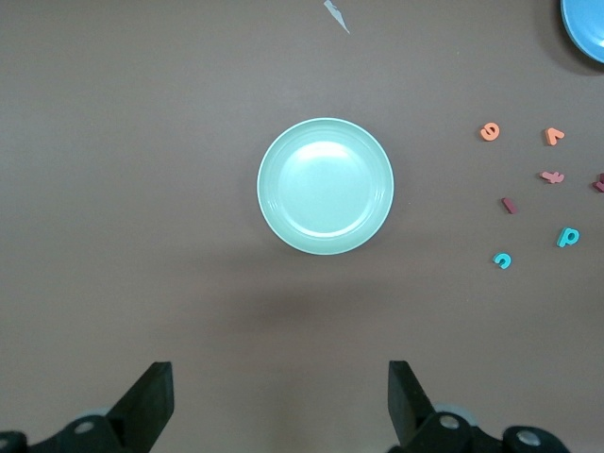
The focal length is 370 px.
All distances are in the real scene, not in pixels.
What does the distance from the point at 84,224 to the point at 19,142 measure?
148 millimetres

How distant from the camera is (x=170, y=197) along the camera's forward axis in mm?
552

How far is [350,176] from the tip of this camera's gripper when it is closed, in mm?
412

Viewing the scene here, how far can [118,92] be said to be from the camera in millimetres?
527

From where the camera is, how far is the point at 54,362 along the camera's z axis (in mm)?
592

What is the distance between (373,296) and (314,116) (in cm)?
29.1

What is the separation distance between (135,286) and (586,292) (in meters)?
0.720

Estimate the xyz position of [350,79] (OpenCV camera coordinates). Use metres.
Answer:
(0.066, -0.219, 0.528)

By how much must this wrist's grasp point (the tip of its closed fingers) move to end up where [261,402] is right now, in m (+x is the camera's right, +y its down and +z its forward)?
(-0.061, 0.224, 0.442)

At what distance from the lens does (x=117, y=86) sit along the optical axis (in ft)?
1.725

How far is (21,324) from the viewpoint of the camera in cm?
58.1

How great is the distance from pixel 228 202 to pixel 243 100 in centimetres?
15.1

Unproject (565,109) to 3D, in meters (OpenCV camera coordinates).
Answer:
(0.387, -0.181, 0.538)

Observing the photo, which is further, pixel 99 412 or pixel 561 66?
pixel 99 412

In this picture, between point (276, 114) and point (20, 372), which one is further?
point (20, 372)

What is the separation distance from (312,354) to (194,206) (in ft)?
0.987

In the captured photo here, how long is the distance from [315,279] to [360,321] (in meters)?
0.101

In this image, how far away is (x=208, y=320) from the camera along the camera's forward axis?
583 millimetres

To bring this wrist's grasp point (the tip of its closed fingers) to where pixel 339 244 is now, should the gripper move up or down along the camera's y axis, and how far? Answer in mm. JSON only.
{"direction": "up", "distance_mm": 41}

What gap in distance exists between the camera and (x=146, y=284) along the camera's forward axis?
0.573 metres

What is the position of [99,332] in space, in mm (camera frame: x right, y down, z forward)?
(-331, 164, 584)

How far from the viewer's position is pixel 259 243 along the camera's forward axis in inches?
22.22

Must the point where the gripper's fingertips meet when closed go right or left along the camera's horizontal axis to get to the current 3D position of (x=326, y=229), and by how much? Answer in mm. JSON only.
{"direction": "right", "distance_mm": 42}

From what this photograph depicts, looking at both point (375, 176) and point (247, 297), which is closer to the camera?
point (375, 176)

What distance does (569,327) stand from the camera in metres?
0.592
